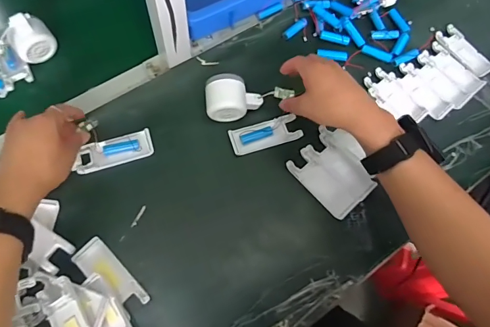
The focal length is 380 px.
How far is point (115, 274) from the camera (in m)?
0.462
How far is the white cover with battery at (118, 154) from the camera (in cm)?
53.6
